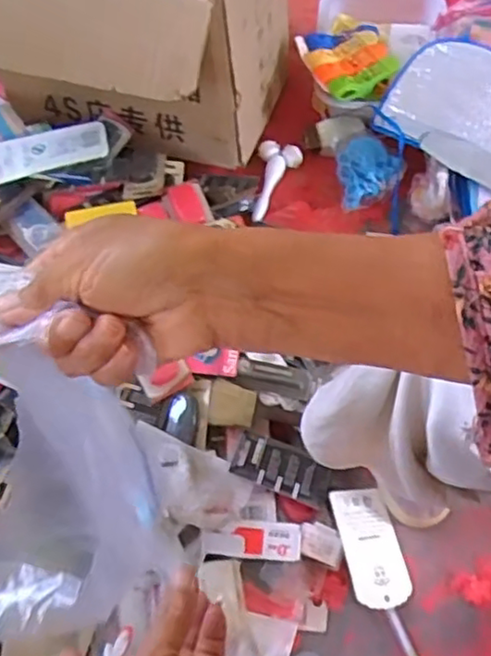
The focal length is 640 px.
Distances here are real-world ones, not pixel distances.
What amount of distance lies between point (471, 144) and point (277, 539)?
592 millimetres

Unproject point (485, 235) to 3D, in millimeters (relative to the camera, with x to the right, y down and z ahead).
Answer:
(109, -42, 285)

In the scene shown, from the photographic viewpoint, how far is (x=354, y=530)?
28.35 inches

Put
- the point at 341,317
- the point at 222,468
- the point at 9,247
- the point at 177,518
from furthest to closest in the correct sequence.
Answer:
1. the point at 9,247
2. the point at 222,468
3. the point at 177,518
4. the point at 341,317

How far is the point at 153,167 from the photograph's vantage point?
0.92m

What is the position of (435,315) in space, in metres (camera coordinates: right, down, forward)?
(0.085, -0.006, 0.285)

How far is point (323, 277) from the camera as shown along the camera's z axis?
0.28 m

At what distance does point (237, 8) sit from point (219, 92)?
0.11 m

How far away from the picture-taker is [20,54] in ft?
2.49

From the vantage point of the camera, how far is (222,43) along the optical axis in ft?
2.55

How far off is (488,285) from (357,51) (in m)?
0.80

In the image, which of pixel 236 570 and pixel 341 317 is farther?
pixel 236 570

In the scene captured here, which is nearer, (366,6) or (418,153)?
(418,153)

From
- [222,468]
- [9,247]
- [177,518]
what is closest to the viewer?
[177,518]

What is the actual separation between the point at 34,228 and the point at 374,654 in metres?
0.65

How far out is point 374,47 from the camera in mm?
967

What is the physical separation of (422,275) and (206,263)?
0.313 ft

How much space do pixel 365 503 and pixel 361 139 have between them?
523mm

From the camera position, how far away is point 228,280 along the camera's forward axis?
0.28m

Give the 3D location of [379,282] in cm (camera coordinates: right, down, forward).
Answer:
(6.0, -2.0, 28.3)

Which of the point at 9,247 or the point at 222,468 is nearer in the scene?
the point at 222,468

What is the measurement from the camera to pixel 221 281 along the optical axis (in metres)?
0.28

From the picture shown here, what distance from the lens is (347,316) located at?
0.939 ft
